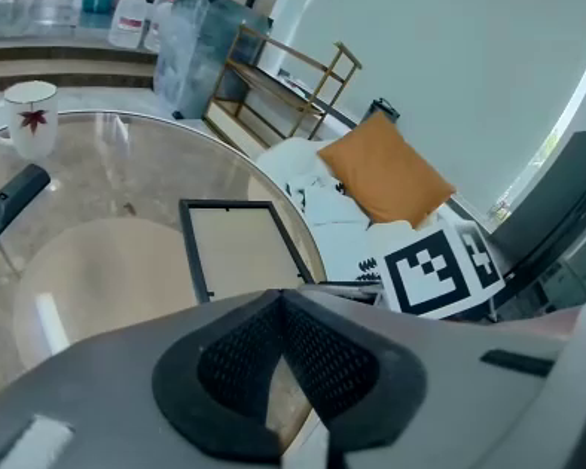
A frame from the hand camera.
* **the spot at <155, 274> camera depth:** 46.2cm
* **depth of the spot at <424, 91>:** 100.3cm
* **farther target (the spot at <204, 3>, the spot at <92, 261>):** the spot at <204, 3>
